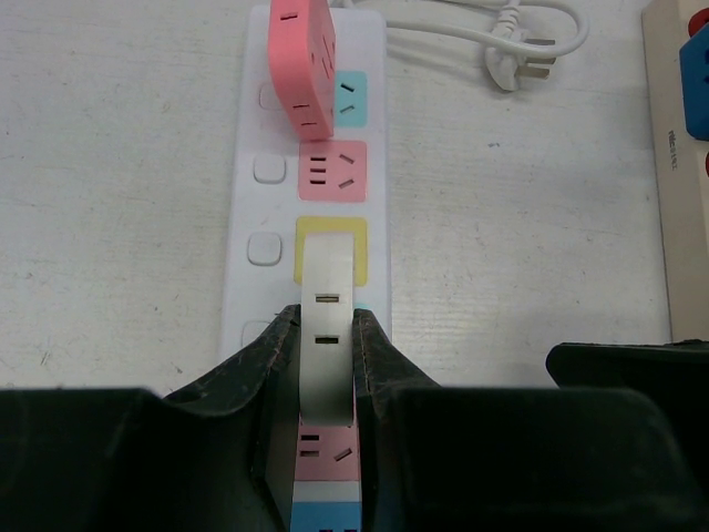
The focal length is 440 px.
1. To make the beige power strip near x=680, y=155 bump the white plastic power strip near x=267, y=205 by a sideways shove, should the shove go leftward or rightward, as the camera sees it?
leftward
2. To push the pink rectangular plug block near x=301, y=30 toward the beige power strip near x=680, y=155, which side of the pink rectangular plug block near x=301, y=30 does my hand go on, left or right, from the camera's view?
left
3. Starting a slow upward pan at the bottom of the picture, which would a viewer see before the other: the white plastic power strip near x=267, y=205 or the pink rectangular plug block near x=301, y=30?
the white plastic power strip
4. In top-left-origin pixel coordinates, would checking whether the y of the white plastic power strip near x=267, y=205 exceeds the y of the pink rectangular plug block near x=301, y=30 return true?
yes
